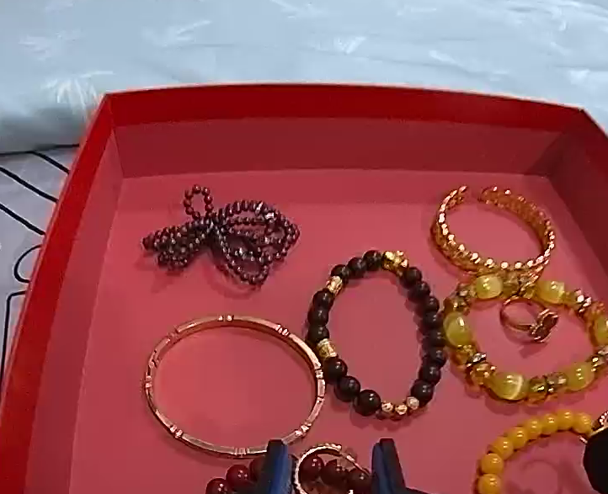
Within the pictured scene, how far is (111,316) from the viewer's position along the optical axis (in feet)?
0.61

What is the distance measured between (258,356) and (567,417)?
0.11 metres

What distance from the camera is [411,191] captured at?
248 millimetres

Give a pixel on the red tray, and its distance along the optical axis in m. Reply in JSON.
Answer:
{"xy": [26, 312], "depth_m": 0.129}

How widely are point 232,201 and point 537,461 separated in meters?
0.17

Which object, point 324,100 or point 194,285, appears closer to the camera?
point 194,285

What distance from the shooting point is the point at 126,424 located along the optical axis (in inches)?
6.15

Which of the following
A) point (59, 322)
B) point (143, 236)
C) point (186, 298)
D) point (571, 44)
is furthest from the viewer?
point (571, 44)

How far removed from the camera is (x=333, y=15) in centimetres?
32.9

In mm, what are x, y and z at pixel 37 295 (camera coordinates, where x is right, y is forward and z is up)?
(-79, 138, -12)

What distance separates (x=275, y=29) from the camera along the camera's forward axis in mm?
303

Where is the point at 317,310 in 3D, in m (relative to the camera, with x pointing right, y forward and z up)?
(0.005, 0.188, -0.023)

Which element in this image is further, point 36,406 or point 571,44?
point 571,44

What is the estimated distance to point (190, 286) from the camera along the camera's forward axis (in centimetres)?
19.9

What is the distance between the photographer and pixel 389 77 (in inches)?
10.63

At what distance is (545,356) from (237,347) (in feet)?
0.39

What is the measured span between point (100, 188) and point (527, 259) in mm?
190

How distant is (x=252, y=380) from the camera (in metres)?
0.17

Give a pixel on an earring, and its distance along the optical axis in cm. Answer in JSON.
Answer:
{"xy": [322, 489], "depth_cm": 14.4}
